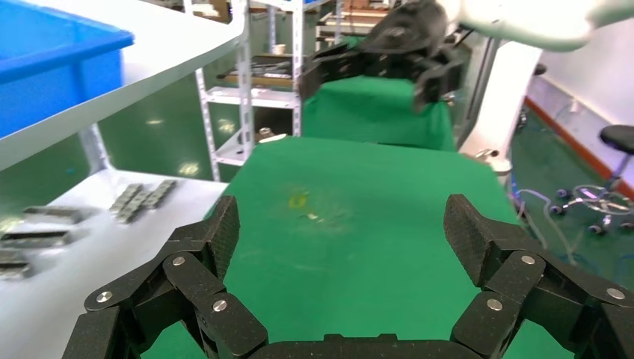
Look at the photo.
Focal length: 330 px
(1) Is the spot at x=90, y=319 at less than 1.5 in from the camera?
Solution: No.
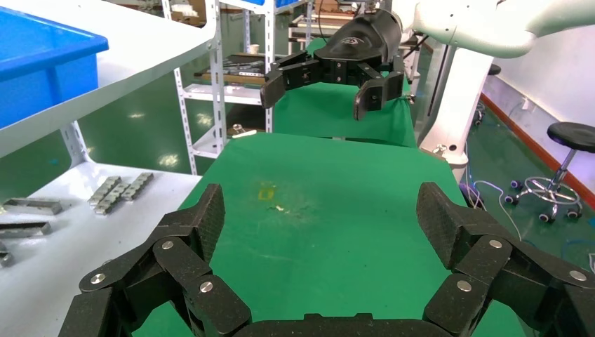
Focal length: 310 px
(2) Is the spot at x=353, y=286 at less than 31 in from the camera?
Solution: Yes.
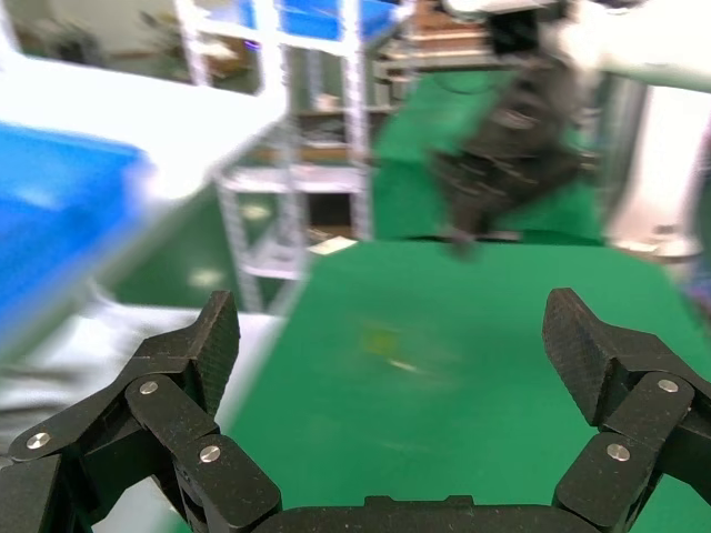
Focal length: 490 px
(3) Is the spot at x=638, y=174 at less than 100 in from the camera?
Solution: Yes.
